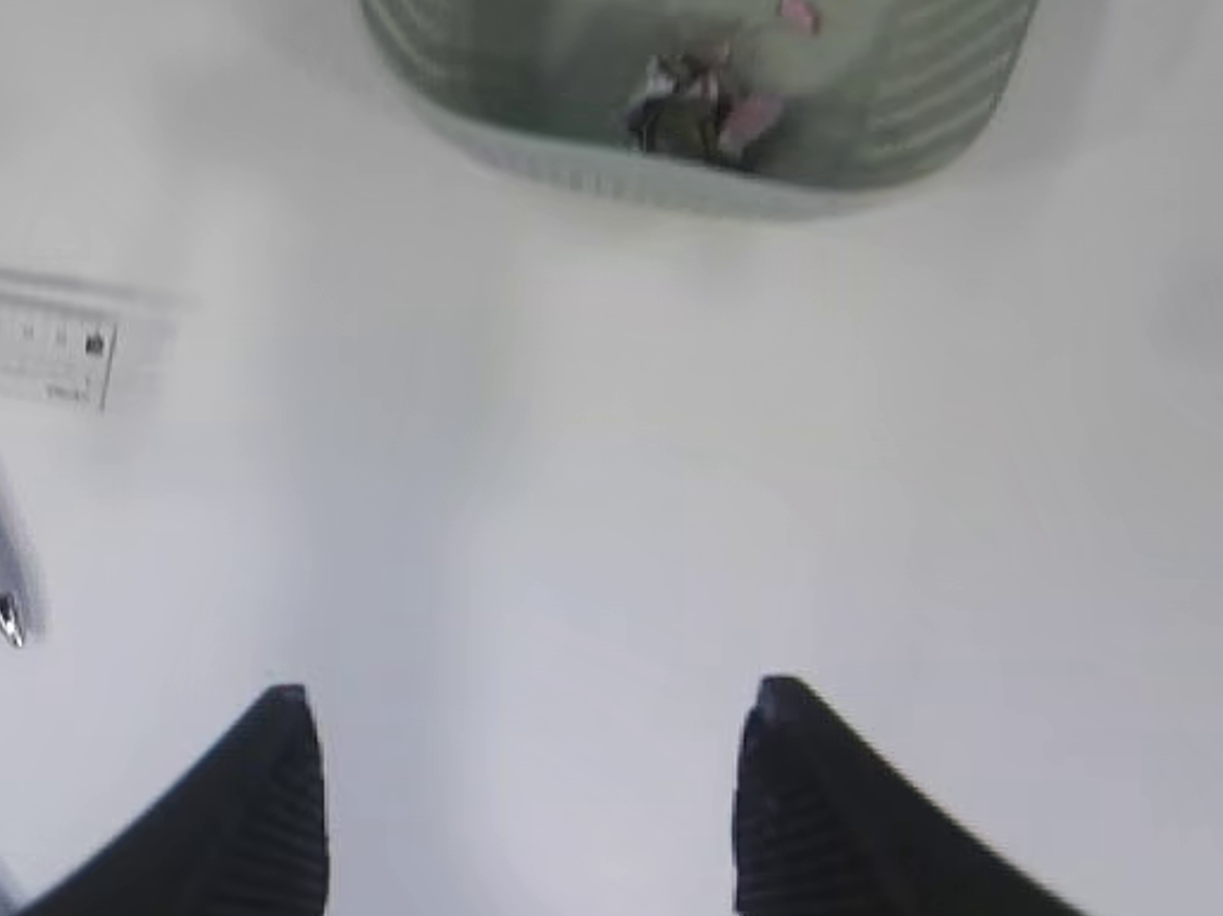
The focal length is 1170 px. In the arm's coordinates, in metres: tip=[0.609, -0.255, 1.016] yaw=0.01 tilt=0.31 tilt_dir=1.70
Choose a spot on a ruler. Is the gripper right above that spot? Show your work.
Ruler: pixel (20, 344)
Where the gripper would land: (538, 464)
Offset right in the image ≈ -0.154 m
Offset up in the image ≈ 0.036 m
Image right, in the arm's axes = (cos(yaw), sin(yaw)) = (cos(0.01), sin(0.01)) = (1.000, 0.010)
Image up, in the arm's axes = (-sin(yaw), cos(yaw)) = (-0.010, 1.000)
Move = offset right * image right + offset up * image up = -0.154 * (1.000, 0.010) + 0.036 * (-0.010, 1.000) = (-0.154, 0.034) m
Target = tip + move = (0.609, -0.255) + (-0.154, 0.034) = (0.455, -0.221) m
Length of the move = sqrt((-0.154)^2 + 0.034^2) = 0.158 m
Lined up (within 0.02 m)? 0.158 >= 0.02, so no
